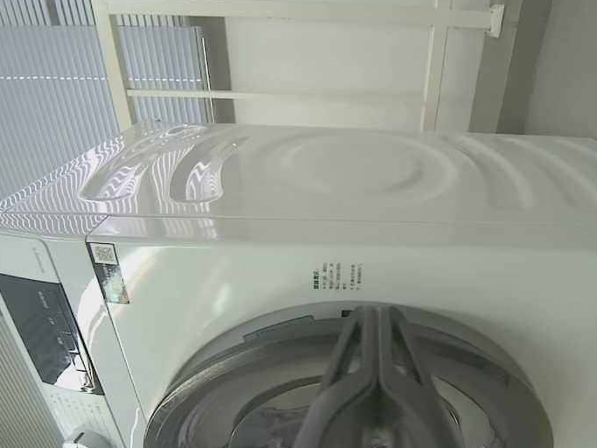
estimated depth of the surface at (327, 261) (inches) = 15.0
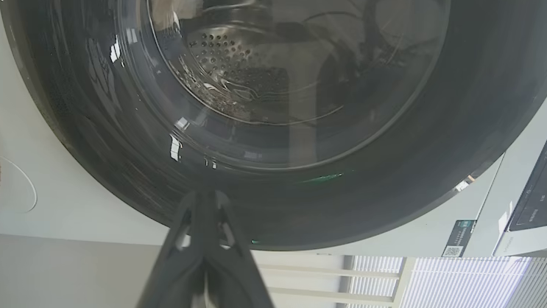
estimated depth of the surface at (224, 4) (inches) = 12.3
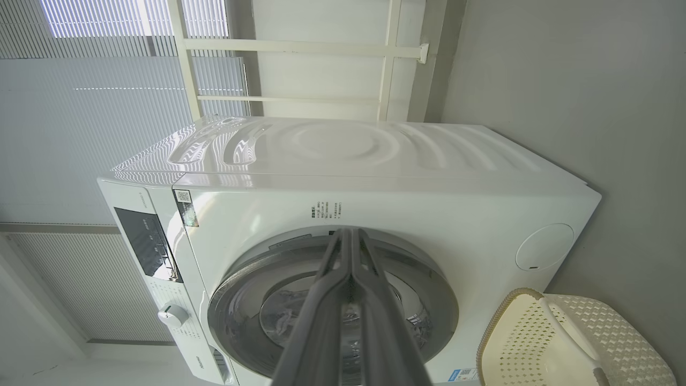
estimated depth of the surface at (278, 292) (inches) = 18.1
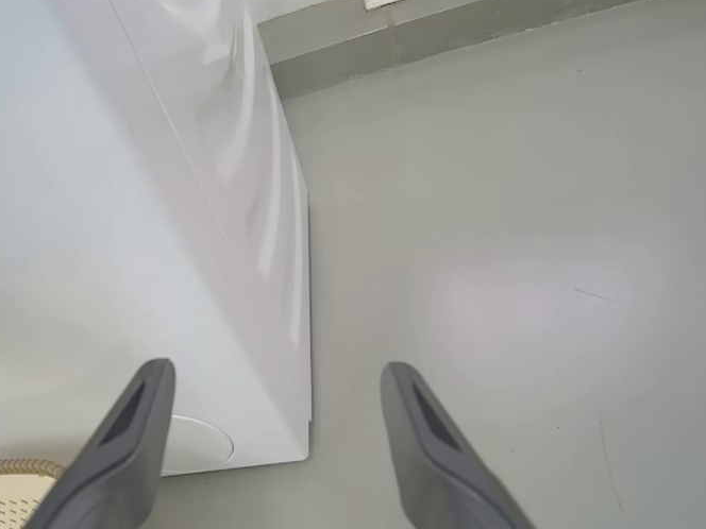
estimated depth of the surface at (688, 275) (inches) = 20.1
